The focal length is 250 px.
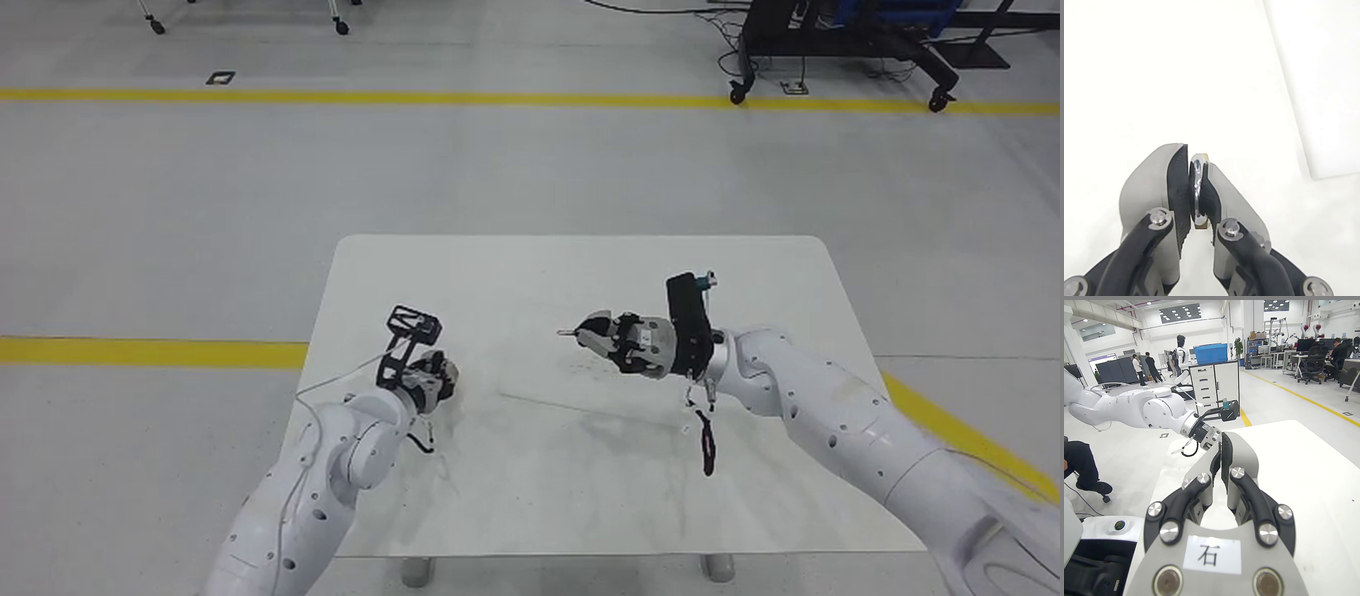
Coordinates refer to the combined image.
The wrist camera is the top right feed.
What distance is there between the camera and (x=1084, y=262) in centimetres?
15.9

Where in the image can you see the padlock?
[1197,190]

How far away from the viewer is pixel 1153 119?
0.19 meters

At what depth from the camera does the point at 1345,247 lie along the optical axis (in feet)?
0.58

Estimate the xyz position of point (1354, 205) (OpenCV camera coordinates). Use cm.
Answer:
(10.7, 4.3, 18.3)

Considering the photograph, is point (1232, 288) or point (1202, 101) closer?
point (1232, 288)

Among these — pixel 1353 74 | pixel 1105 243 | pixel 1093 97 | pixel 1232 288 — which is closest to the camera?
pixel 1232 288

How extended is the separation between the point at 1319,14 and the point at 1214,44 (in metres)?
0.10

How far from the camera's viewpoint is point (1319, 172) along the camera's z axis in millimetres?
186

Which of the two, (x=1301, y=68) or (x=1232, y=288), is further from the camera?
(x=1301, y=68)

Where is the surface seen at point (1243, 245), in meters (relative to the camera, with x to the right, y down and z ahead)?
(0.011, 0.032, 0.079)

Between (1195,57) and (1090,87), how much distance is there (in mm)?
86

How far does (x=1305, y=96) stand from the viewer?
0.652 ft

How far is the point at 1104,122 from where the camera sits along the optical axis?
0.18m

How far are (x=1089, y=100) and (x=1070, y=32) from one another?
0.06 metres

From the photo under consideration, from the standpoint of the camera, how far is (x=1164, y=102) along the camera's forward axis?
19.0 cm

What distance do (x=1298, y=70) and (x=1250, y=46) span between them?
43 millimetres

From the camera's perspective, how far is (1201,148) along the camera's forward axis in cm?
18.4
